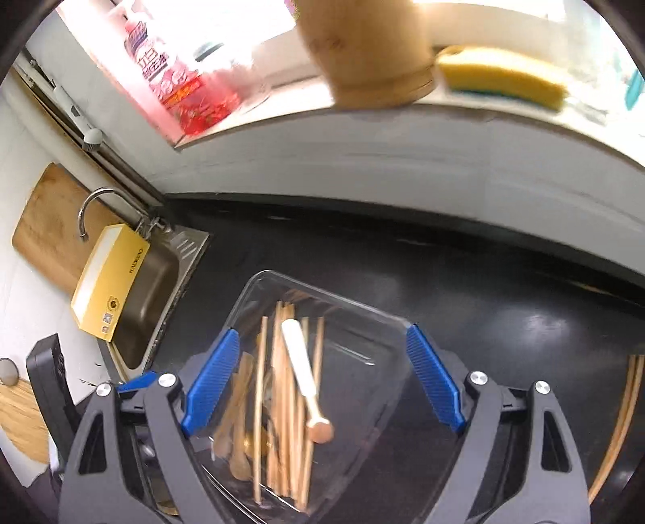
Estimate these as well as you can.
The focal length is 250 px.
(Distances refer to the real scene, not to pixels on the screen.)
Can you estimate how far the point at (240, 115) is from the point at (175, 183)? Round it. 35cm
camera to the point at (252, 59) distance pls
Round it. 22cm
Can you measure the point at (500, 382) to the point at (418, 132)? Round it. 24cm
Q: distance between the point at (252, 59) and the point at (472, 223)? Round it. 32cm
Tell me how much more distant the point at (472, 223) is than the point at (500, 382). Round it. 5cm
What is the range offset of the point at (418, 132) behind the point at (197, 365)? Round it. 9cm
